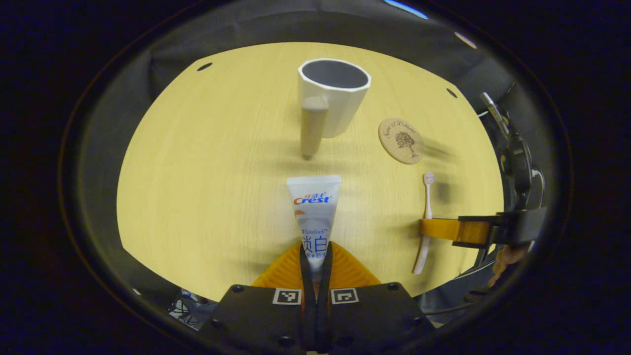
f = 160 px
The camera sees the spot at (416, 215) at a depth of 223 millimeters.
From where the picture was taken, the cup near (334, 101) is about 163 millimeters away.
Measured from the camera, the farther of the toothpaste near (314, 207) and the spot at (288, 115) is the spot at (288, 115).
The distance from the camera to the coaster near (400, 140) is 257 millimeters.
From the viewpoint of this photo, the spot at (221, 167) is 214 millimeters away.
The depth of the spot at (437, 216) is 226 millimeters.
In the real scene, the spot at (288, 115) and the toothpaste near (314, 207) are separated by 203 millimeters, point to point.
